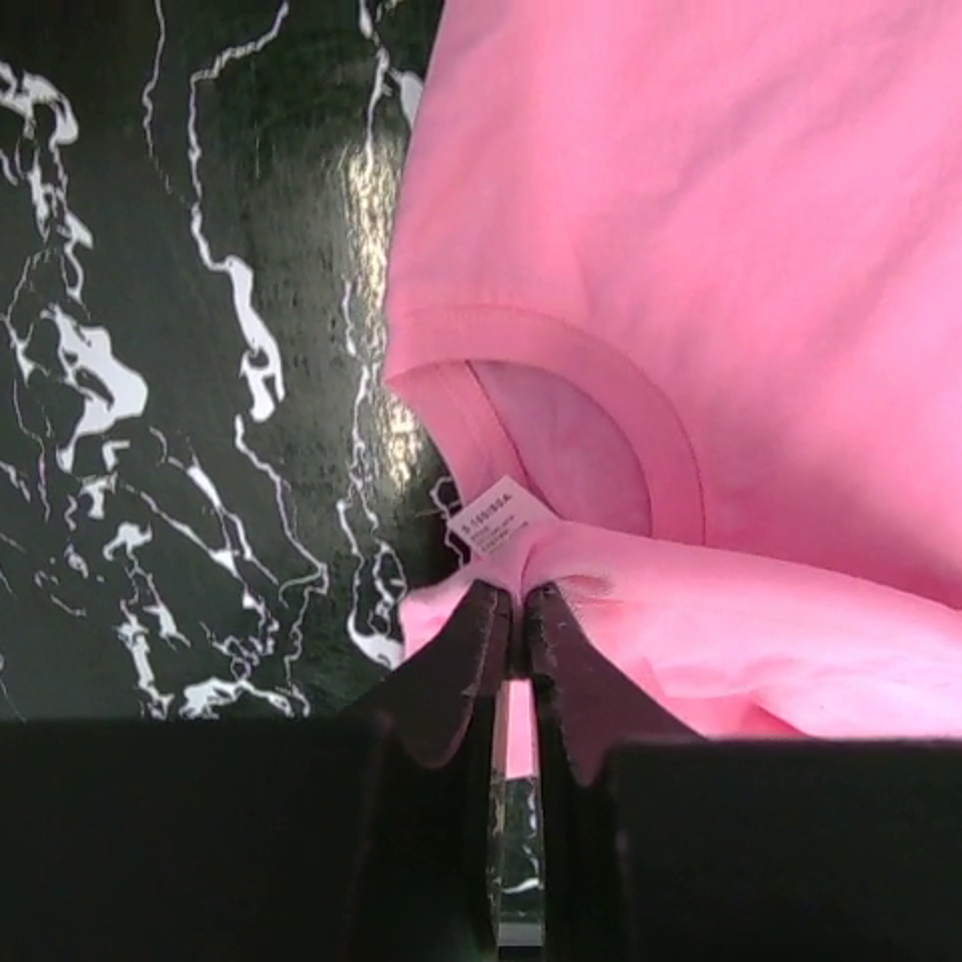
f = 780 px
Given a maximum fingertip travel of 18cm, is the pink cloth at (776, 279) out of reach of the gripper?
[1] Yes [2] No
2
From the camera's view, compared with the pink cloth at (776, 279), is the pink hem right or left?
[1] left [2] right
1
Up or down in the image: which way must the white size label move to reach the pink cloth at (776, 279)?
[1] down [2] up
2
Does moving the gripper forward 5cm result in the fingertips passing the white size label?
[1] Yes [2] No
2
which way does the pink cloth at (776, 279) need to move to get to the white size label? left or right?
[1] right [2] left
2
